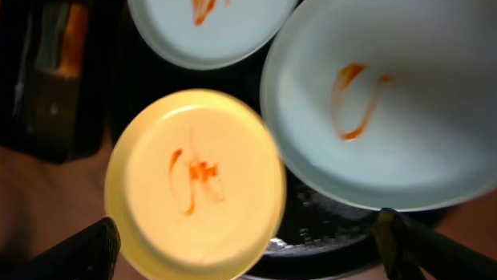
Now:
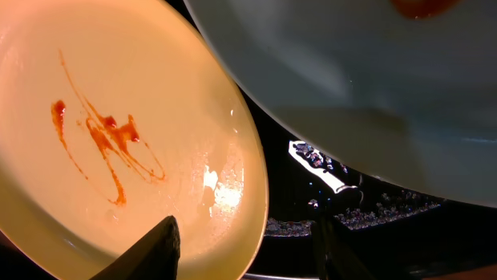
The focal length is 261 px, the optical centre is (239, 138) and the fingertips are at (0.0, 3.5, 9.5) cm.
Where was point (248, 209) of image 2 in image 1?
[262, 232]
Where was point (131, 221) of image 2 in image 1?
[188, 226]
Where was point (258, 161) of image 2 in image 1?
[278, 203]
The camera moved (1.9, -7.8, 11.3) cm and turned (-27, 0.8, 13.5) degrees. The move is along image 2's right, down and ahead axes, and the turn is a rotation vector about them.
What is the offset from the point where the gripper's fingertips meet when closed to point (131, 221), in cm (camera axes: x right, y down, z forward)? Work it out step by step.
In image 1: (188, 226)
Lens distortion: small
Without the rotation = (188, 226) rotated by (27, -0.8, -13.5) degrees = (194, 110)
Shift in y = 110 - 221 = -111 px
Pixels from centre = 110 - 138 = -28 px
Depth = (focal length * move down - pixels from centre * move ahead) / shift = (261 * (-7.8) - (-28) * 11.3) / (-111) = (-2035.8 - (-316.4)) / (-111) = -1719.4 / (-111) = 15.5 cm
Right of the camera = (x - centre x) * depth / focal length = (131 - 239) * 15.5 / 261 = -6.4 cm
Down from the camera = (y - centre y) * depth / focal length = (221 - 138) * 15.5 / 261 = 4.9 cm
From the fingertips = (right, down, depth) - fingertips = (-6.4, 4.9, 15.5) - (0.0, 3.5, 9.5) = (-6.4, 1.4, 6.0) cm
Between the fingers? no
